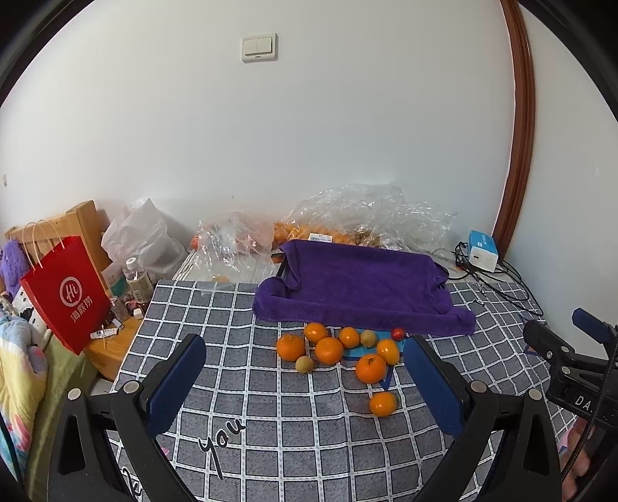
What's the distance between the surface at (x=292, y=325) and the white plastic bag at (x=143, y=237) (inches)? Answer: 17.9 in
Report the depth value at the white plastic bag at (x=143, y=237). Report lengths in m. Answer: 0.509 m
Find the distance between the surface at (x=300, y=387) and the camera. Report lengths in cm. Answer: 28.5 cm
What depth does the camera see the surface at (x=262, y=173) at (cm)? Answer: 58.8 cm
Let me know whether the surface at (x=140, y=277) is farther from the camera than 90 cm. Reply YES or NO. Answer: NO
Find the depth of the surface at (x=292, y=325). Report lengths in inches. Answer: 14.8 in
